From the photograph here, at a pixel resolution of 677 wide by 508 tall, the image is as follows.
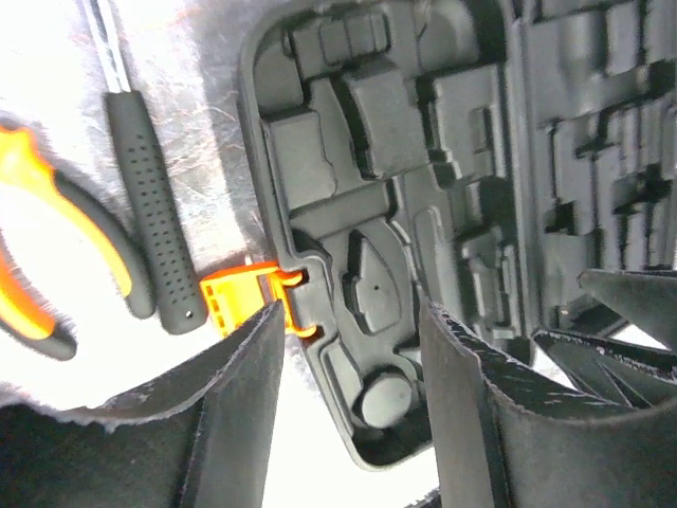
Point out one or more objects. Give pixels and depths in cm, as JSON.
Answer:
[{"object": "metal shaft", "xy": [151, 212], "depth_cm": 19.6}]

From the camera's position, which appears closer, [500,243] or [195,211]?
[195,211]

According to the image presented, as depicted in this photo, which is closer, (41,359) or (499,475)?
(499,475)

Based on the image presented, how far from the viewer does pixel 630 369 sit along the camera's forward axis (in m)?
0.219

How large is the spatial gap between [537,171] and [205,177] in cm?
18.9

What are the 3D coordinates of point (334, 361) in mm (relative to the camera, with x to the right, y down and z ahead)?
(-2, 55, 237)

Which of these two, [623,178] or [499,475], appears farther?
[623,178]

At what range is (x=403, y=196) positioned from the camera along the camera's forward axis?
0.820 ft

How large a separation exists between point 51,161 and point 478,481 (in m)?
0.194

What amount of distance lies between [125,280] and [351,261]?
10.7cm

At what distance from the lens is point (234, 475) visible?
3.36 inches

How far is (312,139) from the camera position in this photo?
20.2 centimetres

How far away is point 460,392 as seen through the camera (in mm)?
89

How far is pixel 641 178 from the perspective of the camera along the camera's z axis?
0.325 metres

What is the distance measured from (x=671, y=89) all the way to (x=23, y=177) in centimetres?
37.4

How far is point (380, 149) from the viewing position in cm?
21.8

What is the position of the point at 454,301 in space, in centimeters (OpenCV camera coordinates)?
(7.2, 2.9, 28.1)

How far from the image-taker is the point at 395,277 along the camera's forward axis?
0.258m
